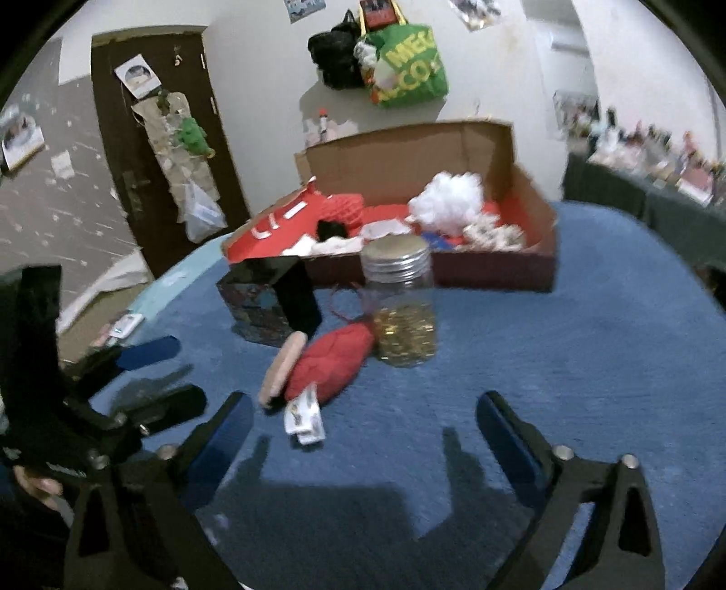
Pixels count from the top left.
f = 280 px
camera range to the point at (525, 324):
184 mm.
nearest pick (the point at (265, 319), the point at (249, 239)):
The point at (265, 319).
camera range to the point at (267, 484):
129 mm.
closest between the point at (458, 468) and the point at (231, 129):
The point at (458, 468).
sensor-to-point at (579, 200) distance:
823 mm.
